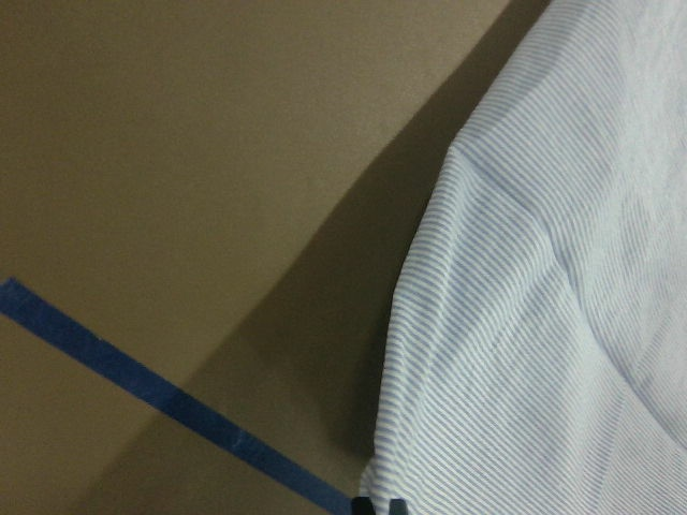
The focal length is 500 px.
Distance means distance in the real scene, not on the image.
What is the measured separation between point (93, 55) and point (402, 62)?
4.25 inches

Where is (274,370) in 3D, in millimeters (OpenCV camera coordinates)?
(-26, 42, 188)

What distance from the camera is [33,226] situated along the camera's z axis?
14.6cm

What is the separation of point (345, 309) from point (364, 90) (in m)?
0.084

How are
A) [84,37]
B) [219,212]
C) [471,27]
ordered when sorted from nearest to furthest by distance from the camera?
[84,37], [219,212], [471,27]

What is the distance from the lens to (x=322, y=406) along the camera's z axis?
0.657 feet

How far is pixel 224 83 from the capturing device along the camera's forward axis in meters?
0.164

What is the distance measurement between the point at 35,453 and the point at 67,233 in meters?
0.069

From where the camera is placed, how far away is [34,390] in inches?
5.97

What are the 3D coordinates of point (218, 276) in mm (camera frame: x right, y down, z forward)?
(-44, 6, 173)

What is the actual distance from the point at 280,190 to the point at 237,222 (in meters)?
0.019

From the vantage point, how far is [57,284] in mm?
151

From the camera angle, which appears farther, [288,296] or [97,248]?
[288,296]

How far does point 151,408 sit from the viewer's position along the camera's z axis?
0.169 metres

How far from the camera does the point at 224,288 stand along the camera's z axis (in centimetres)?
17.5

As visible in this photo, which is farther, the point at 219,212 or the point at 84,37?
the point at 219,212

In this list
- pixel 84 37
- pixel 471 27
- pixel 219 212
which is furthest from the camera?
pixel 471 27

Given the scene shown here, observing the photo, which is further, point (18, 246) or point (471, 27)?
point (471, 27)

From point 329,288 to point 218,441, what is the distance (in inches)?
2.73

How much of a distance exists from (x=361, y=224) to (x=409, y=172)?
3.0cm

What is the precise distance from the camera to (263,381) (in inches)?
7.35

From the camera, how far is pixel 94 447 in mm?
163

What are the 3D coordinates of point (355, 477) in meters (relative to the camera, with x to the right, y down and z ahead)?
(0.005, 0.093, 0.213)
